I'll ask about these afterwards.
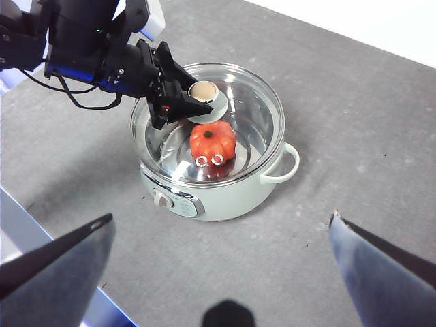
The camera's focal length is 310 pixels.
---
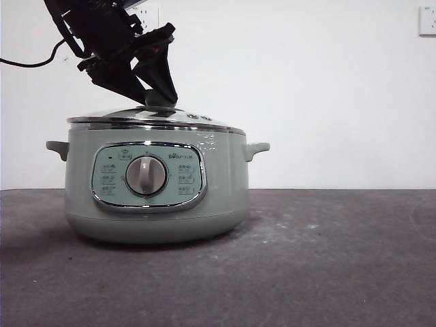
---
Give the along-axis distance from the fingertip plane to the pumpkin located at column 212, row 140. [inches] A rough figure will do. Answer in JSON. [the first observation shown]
{"result_in": 14}
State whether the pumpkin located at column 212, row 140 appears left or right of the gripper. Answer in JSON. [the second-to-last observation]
{"result": "left"}
